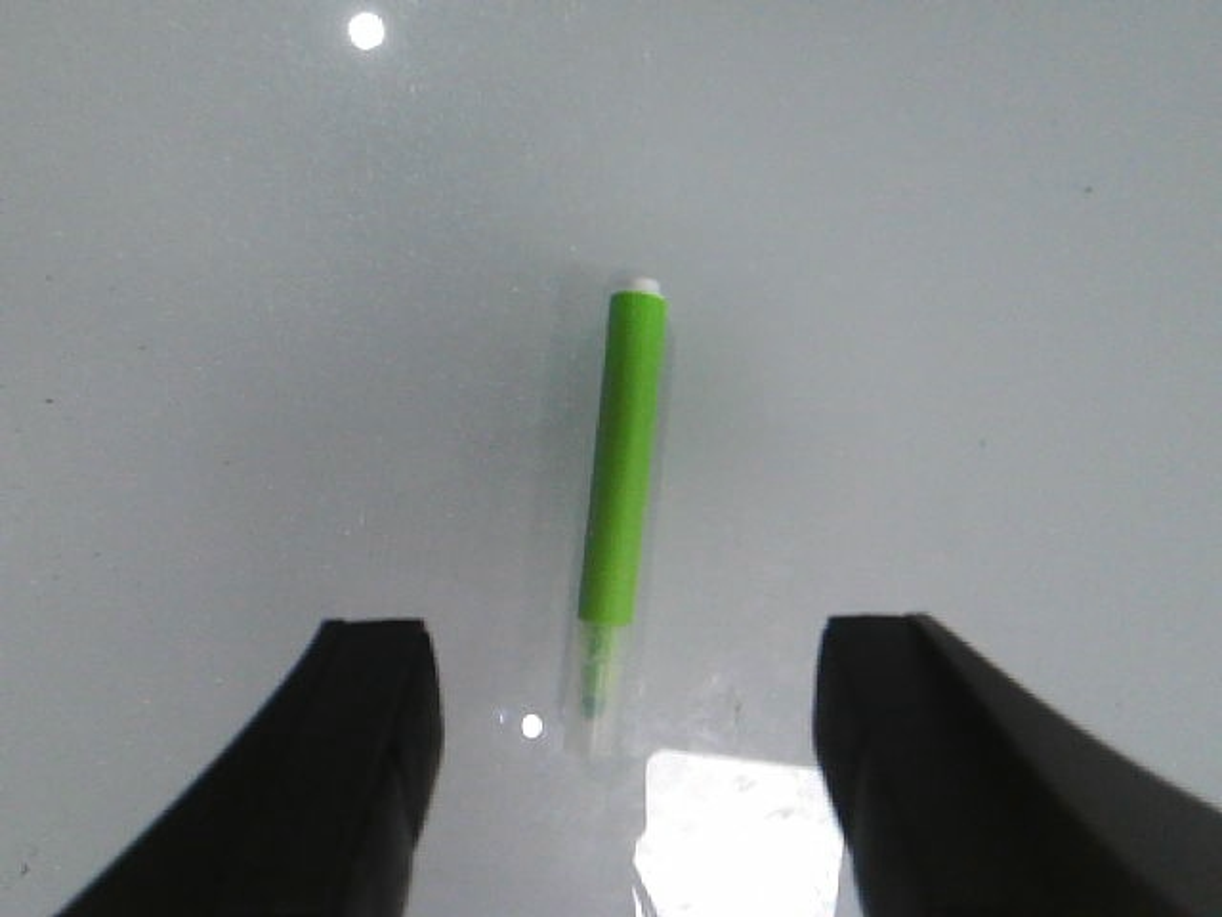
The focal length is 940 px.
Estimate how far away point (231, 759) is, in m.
0.09
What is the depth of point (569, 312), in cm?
27.6
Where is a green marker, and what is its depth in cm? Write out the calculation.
Pixel: (638, 306)
Edges: (590, 509), (643, 515)
Size in the image = √((643 − 590)² + (515 − 509)²) = 53 px
True size ≈ 1.5 cm
Depth = focal length × true size ÷ size in the image = 940 × 1.5 ÷ 53 = 26.6 cm
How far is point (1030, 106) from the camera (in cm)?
28.4
